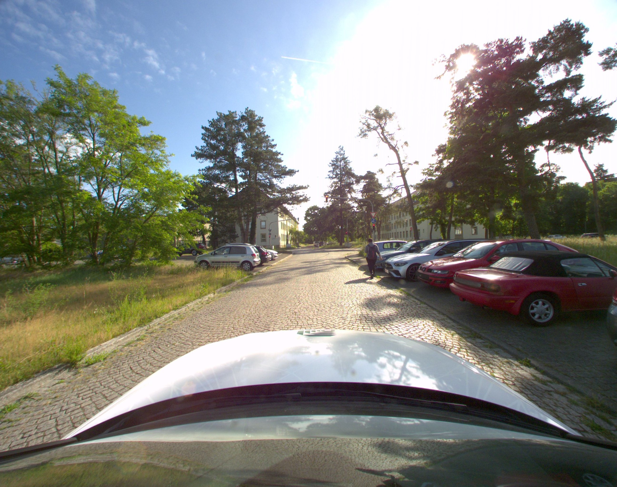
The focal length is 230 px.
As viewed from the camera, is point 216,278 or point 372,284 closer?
point 372,284

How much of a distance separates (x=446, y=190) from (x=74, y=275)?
62.8 ft

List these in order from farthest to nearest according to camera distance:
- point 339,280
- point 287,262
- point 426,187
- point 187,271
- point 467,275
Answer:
point 287,262, point 426,187, point 187,271, point 339,280, point 467,275

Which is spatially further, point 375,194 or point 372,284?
point 375,194

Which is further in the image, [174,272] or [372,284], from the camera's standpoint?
[174,272]

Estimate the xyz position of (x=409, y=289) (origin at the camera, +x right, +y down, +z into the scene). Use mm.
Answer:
(3033, 1464, 7225)

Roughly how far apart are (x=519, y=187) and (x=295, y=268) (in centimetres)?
1536

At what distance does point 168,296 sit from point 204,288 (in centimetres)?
96

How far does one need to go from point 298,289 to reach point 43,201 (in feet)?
36.7

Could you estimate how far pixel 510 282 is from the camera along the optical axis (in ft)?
13.4

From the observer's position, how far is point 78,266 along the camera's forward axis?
12640 millimetres

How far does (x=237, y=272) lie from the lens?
10326mm

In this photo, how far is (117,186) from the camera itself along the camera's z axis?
464 inches

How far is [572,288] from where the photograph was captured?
3928 mm

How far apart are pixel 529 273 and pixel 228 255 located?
12.7 m

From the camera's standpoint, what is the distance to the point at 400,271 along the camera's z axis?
8592 millimetres

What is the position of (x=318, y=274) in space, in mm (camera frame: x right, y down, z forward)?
(256, 1483, 10658)

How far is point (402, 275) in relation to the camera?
8557 mm

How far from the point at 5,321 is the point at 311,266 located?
11.6 m

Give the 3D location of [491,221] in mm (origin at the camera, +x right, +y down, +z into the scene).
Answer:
(19642, -2243, 25416)

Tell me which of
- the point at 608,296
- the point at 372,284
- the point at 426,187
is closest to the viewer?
the point at 608,296

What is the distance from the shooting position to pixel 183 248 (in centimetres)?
1281

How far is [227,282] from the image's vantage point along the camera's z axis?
889cm
